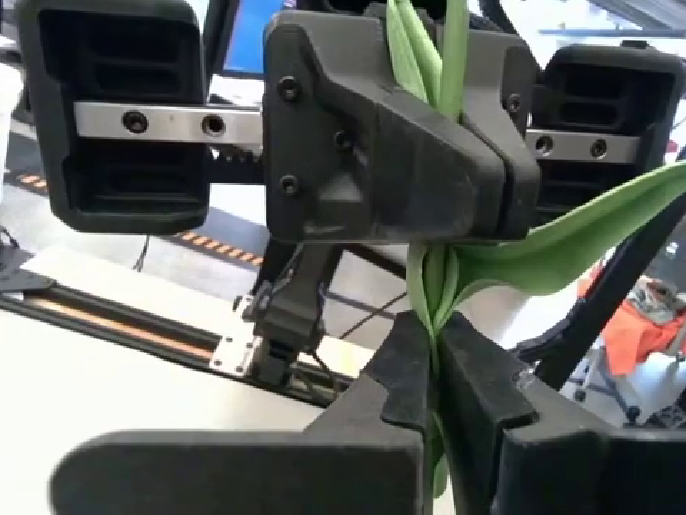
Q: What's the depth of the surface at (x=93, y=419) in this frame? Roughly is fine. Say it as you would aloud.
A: Twenty-one inches
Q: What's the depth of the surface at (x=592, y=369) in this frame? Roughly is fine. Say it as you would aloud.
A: One hundred one inches
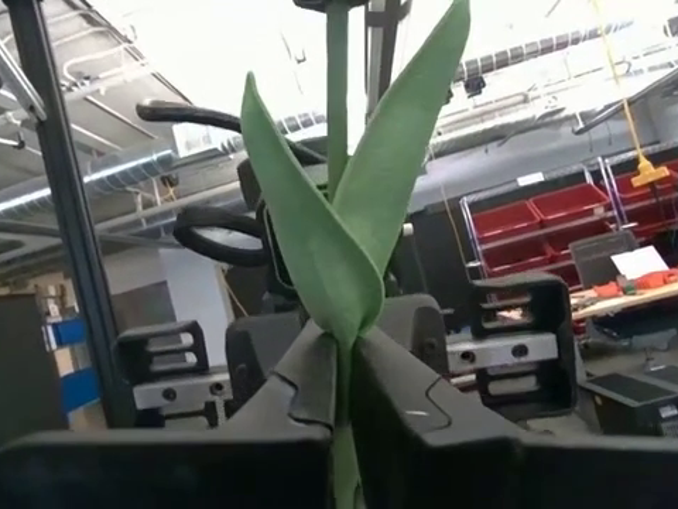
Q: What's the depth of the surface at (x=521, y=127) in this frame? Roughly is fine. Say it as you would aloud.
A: One hundred eighty-two inches
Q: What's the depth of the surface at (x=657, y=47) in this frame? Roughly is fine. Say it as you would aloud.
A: One hundred sixty-six inches
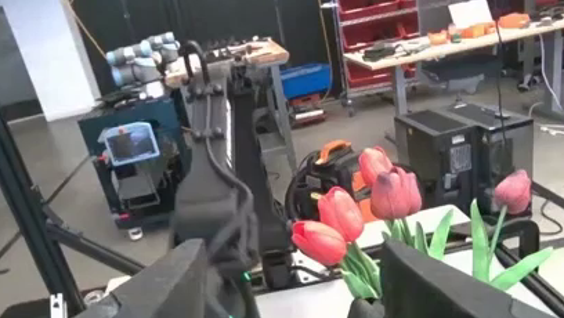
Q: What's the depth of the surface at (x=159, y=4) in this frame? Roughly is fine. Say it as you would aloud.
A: One hundred seventy-three inches
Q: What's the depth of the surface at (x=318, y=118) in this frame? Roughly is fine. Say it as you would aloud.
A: One hundred sixty-seven inches
